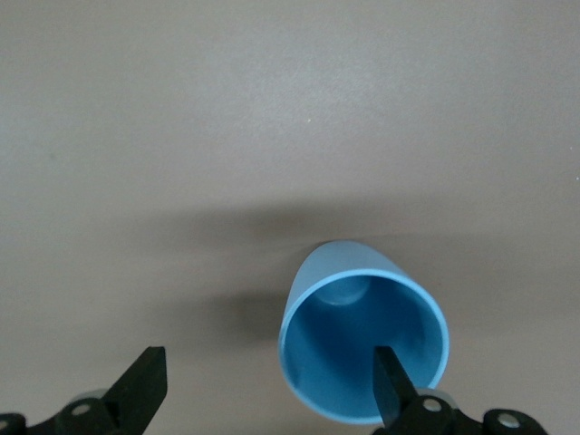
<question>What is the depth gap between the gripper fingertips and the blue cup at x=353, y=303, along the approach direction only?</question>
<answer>10.1 centimeters.</answer>
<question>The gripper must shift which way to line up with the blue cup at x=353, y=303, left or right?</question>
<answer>Right, as far as I can tell.</answer>
